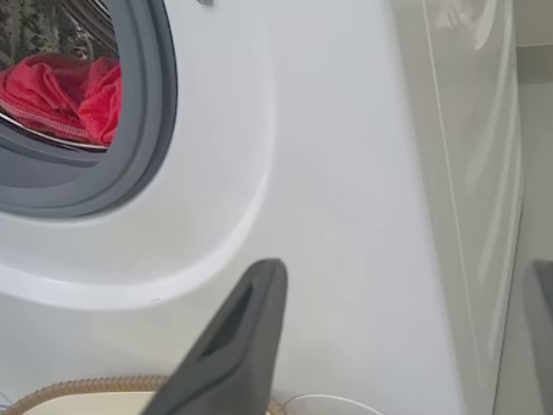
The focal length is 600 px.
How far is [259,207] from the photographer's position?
35.2 cm

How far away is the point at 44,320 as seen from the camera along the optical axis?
1.768 feet

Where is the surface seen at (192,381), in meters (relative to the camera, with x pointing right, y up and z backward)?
(-0.010, -0.021, -0.077)

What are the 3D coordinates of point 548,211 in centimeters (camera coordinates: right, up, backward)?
(34.2, -0.6, -70.7)

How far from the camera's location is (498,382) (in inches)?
21.79

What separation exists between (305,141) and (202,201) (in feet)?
0.37

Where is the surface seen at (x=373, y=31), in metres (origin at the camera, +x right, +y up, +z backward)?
(0.042, 0.076, -0.250)

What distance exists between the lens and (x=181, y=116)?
1.169 ft

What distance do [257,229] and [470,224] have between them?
0.14m

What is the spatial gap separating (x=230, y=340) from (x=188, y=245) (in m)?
0.35

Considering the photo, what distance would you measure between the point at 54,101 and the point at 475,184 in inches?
13.12

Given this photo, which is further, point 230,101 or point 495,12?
point 495,12

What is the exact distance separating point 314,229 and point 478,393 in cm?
20.7

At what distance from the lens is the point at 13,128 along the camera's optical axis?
528mm

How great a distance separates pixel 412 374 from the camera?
1.309ft

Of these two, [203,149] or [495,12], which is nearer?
[203,149]

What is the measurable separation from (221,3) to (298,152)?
0.270 ft

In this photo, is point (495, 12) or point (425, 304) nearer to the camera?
point (425, 304)

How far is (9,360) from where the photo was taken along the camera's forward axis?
0.62 meters

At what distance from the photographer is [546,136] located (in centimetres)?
83.1

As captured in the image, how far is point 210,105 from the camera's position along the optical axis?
34.1 centimetres
